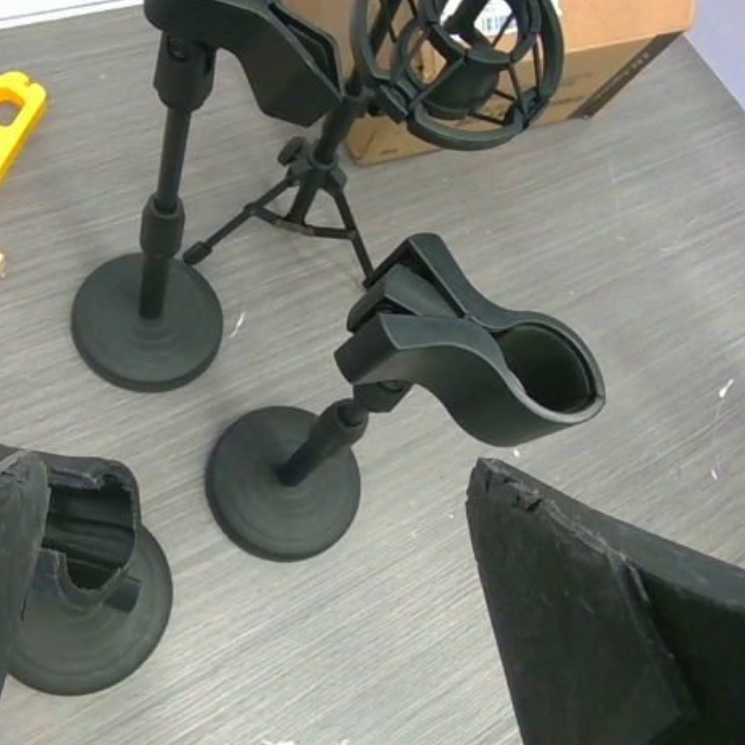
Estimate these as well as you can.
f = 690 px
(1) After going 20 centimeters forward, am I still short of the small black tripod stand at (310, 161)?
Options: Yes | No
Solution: Yes
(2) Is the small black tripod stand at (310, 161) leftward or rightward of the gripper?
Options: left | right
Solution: right
